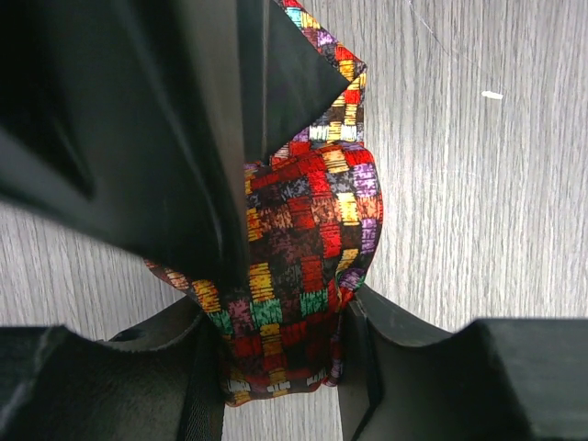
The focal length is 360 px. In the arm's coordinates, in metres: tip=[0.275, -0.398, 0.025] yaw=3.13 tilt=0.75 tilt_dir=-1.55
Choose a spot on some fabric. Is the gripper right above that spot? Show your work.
Fabric: at (315, 213)
Where the gripper would land: (286, 266)
Gap right in the image: about 0.010 m
Gap up in the image: about 0.027 m
Image right, in the arm's axes = (cos(yaw), sin(yaw)) = (cos(3.13), sin(3.13)) = (-1.000, 0.012)
Image up, in the arm's axes = (-sin(yaw), cos(yaw)) = (-0.012, -1.000)
Move = gap right * image right + gap up * image up = 0.010 * (-1.000, 0.012) + 0.027 * (-0.012, -1.000) = (-0.010, -0.027) m
Target = tip + move = (0.275, -0.398) + (-0.010, -0.027) = (0.265, -0.425) m
Distance to move = sqrt((-0.010)^2 + (-0.027)^2) = 0.029 m
Lined up (within 0.02 m)? 0.029 >= 0.02, so no
